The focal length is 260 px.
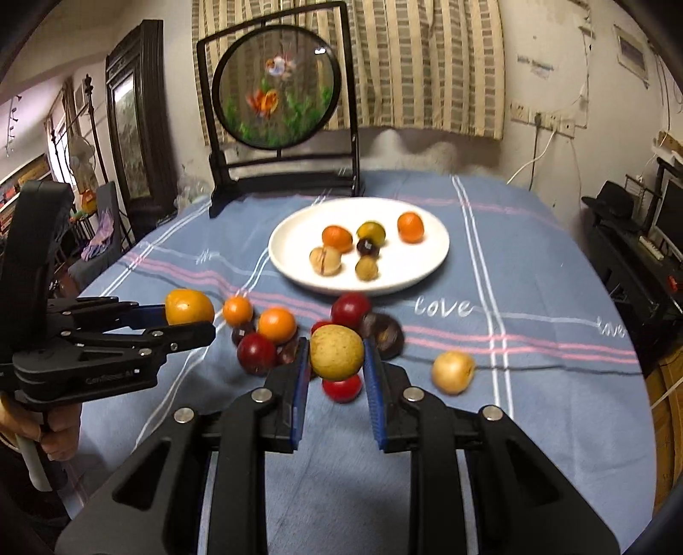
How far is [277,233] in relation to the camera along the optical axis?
39.3cm

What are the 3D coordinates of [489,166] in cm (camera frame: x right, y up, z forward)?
(66.6, 49.1, 93.7)

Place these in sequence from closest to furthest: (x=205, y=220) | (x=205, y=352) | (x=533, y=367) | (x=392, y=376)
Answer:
1. (x=392, y=376)
2. (x=533, y=367)
3. (x=205, y=352)
4. (x=205, y=220)

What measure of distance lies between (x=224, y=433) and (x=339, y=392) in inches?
6.07

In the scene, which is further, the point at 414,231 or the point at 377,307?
the point at 414,231

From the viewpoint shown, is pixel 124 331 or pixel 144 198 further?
pixel 144 198

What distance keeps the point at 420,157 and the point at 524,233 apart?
0.810 meters

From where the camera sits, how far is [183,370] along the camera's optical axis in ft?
0.779

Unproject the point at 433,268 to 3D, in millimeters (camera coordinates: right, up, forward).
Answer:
(111, 11, 289)

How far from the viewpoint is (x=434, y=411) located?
6.7cm

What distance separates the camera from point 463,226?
0.404 m

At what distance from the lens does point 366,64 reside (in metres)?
0.778

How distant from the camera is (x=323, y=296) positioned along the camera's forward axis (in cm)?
31.8

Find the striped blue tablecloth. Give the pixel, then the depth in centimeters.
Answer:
(533,277), 28.7 centimeters

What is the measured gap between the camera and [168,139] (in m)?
1.255

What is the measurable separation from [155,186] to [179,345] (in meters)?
1.644

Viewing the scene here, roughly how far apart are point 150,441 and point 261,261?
34.9 centimetres

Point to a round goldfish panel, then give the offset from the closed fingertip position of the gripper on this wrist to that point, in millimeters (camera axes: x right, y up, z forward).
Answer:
[276, 85], offset (-128, 438, 299)

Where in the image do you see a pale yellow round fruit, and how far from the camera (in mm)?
(335, 351), 107 mm

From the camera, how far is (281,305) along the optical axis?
311mm
